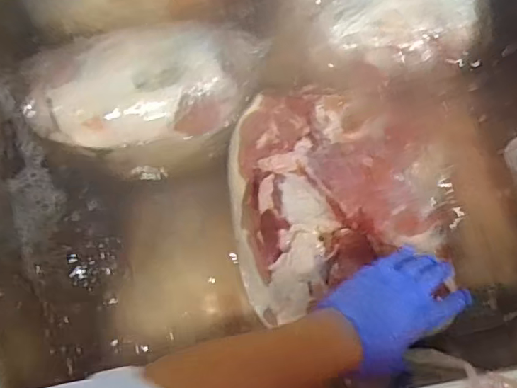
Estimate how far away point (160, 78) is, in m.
0.640
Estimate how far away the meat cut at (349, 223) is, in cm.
63.7
